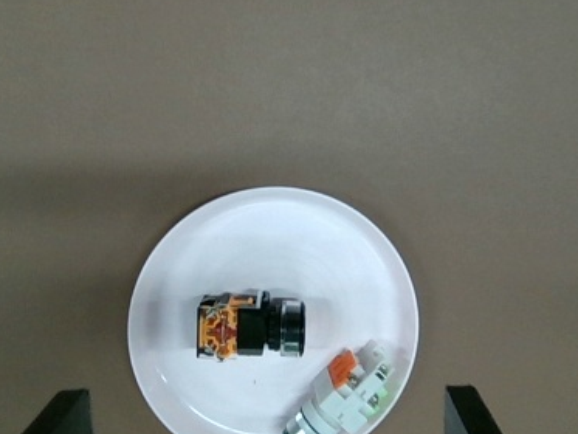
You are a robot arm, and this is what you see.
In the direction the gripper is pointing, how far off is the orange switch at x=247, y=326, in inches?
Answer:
About 7.7 in along the axis.
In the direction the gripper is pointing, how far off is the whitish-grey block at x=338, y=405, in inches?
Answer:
About 7.7 in along the axis.
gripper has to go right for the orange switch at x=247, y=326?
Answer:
No
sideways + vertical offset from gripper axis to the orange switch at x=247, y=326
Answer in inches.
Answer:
Move the gripper 0.9 in left and 2.0 in down.
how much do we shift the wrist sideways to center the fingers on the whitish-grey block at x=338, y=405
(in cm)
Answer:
About 3.2 cm right.
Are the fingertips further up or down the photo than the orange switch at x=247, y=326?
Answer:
The fingertips are further down in the photo.
